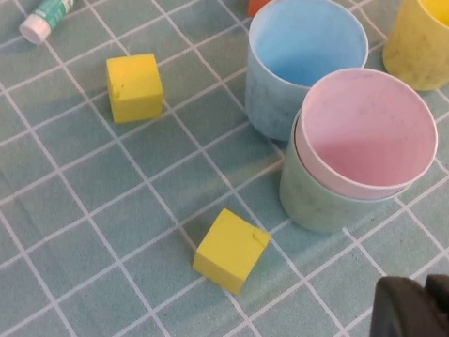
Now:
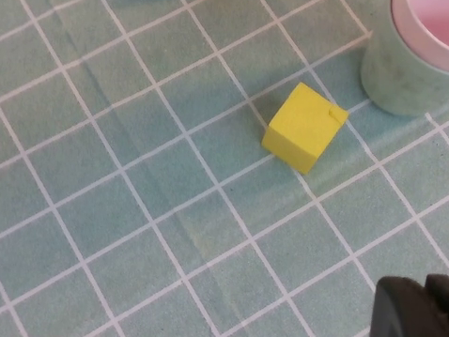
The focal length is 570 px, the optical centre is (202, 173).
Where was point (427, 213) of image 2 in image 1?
[354, 326]
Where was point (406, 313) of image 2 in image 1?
on the gripper
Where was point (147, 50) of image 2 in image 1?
[79, 182]
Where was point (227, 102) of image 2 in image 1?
[158, 228]
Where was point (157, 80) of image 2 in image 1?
[89, 210]
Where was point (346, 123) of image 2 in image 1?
[271, 242]
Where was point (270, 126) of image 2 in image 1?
[198, 251]
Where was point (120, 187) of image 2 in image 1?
[53, 321]
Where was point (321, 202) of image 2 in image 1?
[253, 321]
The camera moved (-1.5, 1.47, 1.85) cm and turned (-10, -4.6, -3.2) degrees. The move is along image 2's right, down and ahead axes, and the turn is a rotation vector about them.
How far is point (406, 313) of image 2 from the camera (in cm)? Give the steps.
Same point in image 1: it moves with the camera, so can't triangulate
Estimated depth: about 9.6 cm
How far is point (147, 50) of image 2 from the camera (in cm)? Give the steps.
Same point in image 1: (79, 182)
Lens distortion: small
Corrected for the turn = (79, 182) rotated by (10, 4.6, 3.2) degrees = (127, 77)
Parallax in y = 77 - 50 = 27 px
Pixels from centre = 77 - 173 = -96 px
Depth = (focal length * move down - pixels from centre * move ahead) / parallax = (570 * 1.47 - (-96) * 1.85) / 27 = (837.9 - (-177.6)) / 27 = 1015.5 / 27 = 37.6 cm
